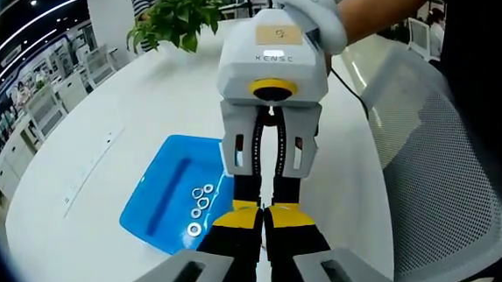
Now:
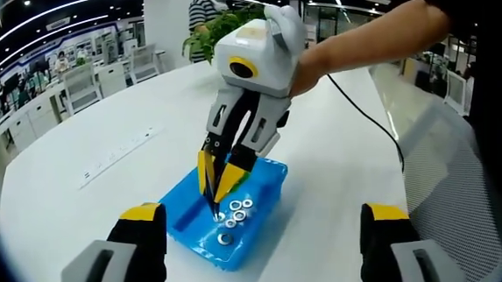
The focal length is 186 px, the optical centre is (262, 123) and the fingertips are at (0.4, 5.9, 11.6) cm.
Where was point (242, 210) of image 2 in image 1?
[204, 197]
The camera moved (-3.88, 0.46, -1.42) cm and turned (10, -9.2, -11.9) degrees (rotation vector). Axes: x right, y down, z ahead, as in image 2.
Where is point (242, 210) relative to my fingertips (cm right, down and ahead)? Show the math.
Same point in image 1: (204, 197)
Lens distortion: too large to triangulate
Depth by eye ≈ 24.7 cm
Right of the camera ≈ -3.0 cm
Down from the camera ≈ 12.6 cm
From the fingertips = (right, down, depth) - fingertips = (-3.0, 12.6, 24.7) - (0.4, 5.9, 11.6) = (-3.4, 6.7, 13.1) cm
Would closing now pinch that exact spot? no
